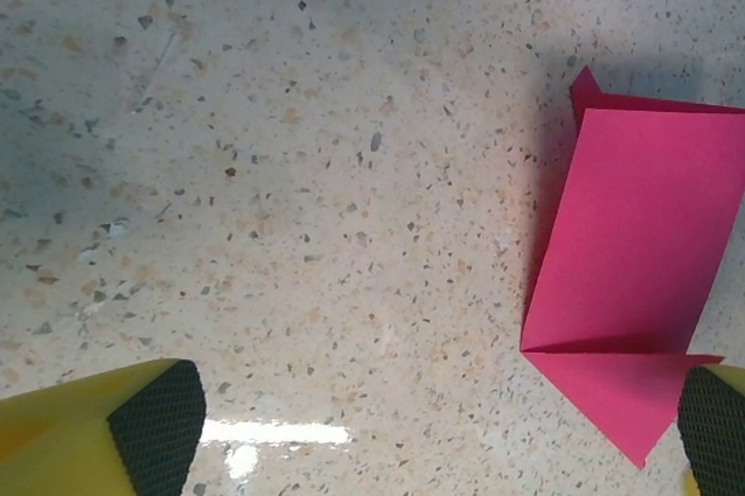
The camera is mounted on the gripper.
how far till the fingertips are even with the folded magenta-pink paper at x=652, y=234
[inches] Use a full sentence.
Answer:
The approach-axis offset between the TCP and the folded magenta-pink paper at x=652, y=234 is 4.2 inches.
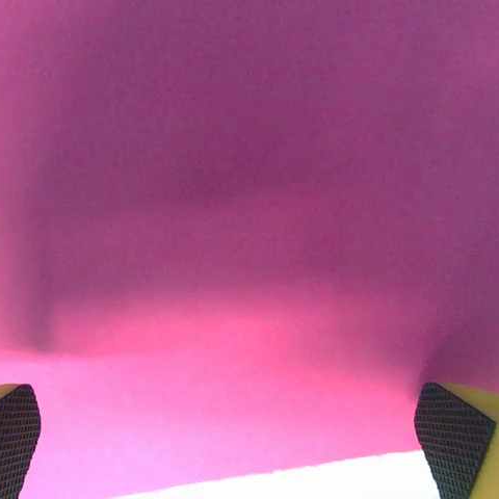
how far till the fingertips are even with the paper at x=220, y=208
[inches] Use a full sentence.
Answer:
The approach-axis offset between the TCP and the paper at x=220, y=208 is 0.7 inches.
